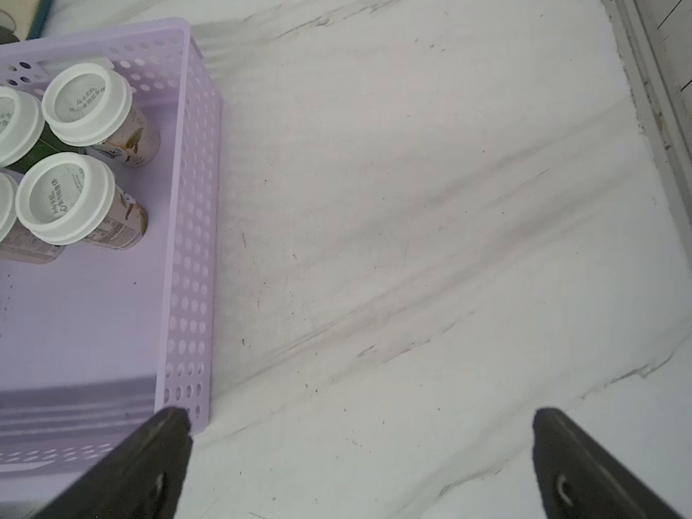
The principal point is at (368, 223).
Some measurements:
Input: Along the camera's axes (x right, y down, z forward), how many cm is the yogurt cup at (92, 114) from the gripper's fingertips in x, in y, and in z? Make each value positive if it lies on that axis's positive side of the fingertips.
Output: -22.1, -13.5, 19.9
